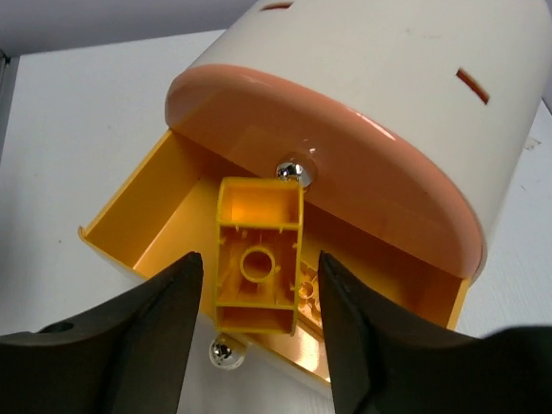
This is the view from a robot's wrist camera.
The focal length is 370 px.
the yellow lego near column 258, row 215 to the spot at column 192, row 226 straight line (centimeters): 18
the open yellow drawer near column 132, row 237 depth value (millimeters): 272
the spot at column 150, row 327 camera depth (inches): 4
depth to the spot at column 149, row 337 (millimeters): 89
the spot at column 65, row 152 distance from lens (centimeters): 47
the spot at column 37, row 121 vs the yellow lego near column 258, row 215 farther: spot at column 37, row 121
